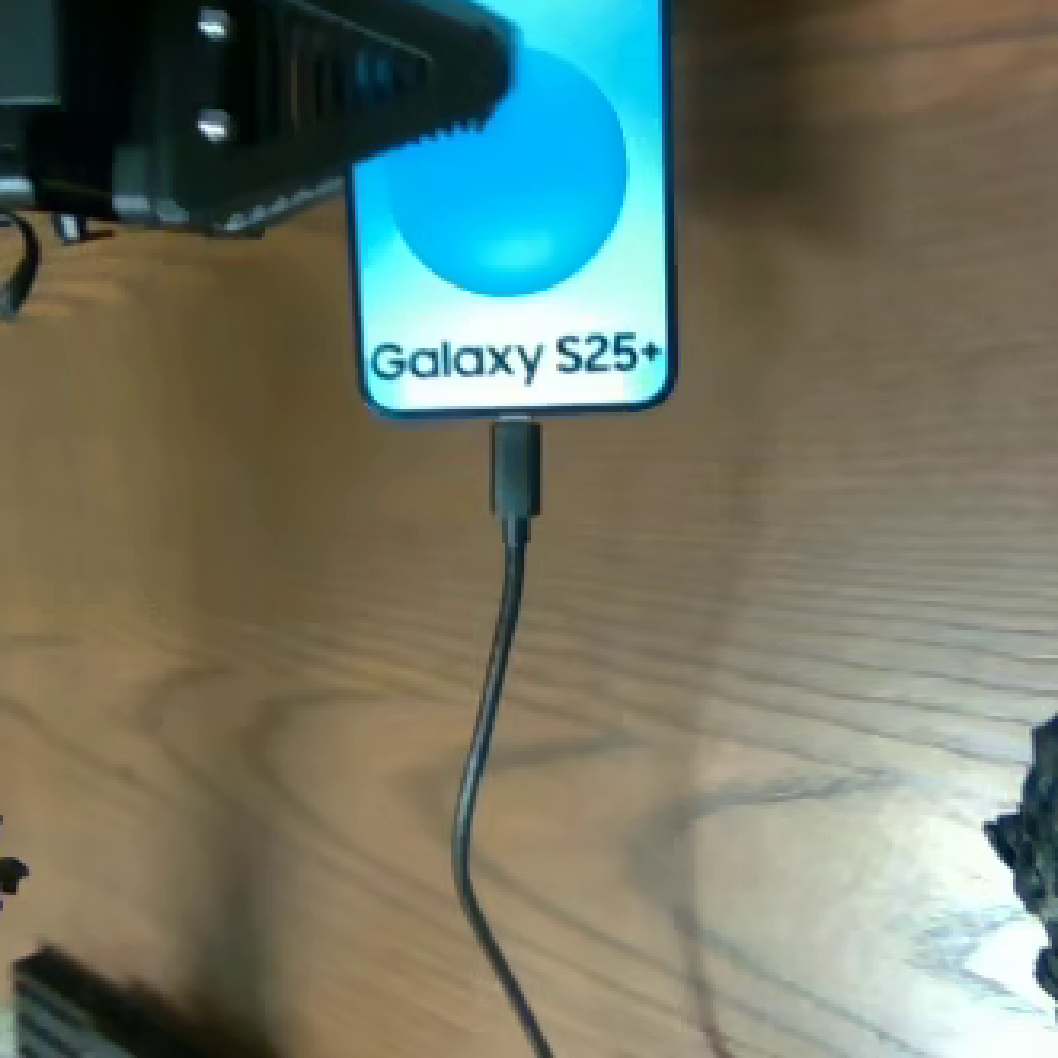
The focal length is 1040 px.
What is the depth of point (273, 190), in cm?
22.7
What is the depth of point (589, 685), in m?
0.35
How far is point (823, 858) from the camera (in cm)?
30.0
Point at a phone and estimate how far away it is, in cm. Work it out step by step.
Location: (516, 212)
Opposite edges: (358, 163), (668, 154)
Span in pixels = √((668 - 358)² + (163 - 154)²) = 310 px
Actual span ≈ 6.8 cm
Depth = focal length · actual span / span in pixels = 1040 · 6.8 / 310 = 22.8 cm
